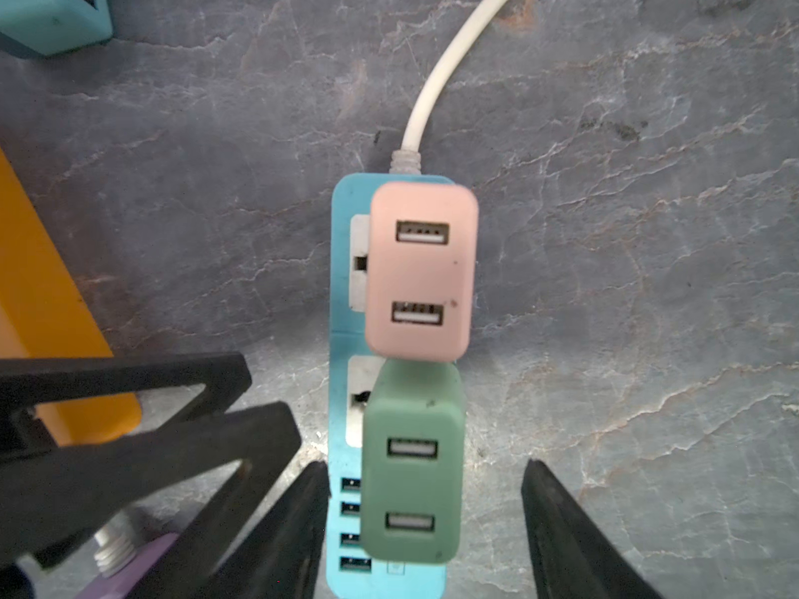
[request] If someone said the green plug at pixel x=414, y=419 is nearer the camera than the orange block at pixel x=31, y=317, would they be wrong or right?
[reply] right
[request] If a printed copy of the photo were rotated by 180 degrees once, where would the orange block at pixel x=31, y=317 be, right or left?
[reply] right
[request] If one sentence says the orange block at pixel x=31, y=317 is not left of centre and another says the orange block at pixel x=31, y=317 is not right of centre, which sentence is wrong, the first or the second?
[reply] the first
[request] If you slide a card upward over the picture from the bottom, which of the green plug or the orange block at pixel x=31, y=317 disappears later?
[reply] the orange block
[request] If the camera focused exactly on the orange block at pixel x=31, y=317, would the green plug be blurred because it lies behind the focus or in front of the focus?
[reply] in front of the focus
